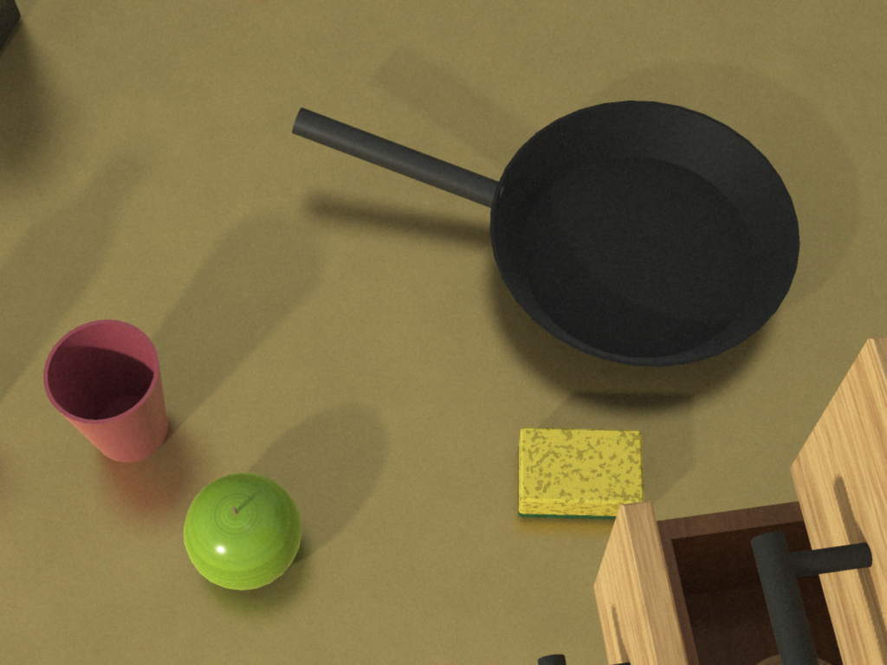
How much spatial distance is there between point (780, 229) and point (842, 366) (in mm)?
118

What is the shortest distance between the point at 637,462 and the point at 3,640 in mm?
468

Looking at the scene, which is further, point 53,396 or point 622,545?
point 53,396

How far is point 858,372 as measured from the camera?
0.433m

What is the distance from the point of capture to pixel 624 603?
54.7 cm

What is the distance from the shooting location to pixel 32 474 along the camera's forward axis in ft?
3.442

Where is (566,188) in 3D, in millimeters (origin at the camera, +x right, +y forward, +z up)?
(101, 1156, 118)

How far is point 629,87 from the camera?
1.206 metres

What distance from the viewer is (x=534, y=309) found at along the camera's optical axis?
1.077m

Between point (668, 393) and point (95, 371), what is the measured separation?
430 millimetres

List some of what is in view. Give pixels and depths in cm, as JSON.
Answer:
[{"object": "cup", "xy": [109, 387], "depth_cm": 105.6}, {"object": "pan", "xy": [624, 227], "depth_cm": 113.9}]

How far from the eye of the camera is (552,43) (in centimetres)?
122.8

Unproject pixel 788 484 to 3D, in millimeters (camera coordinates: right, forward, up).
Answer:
(256, 1044, -113)

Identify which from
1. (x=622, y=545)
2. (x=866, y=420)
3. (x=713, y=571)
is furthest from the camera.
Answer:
(x=713, y=571)

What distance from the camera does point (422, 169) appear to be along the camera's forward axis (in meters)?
1.106

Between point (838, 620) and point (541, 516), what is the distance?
0.551m

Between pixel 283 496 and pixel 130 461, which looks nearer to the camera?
pixel 283 496

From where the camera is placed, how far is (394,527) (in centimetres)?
103.0
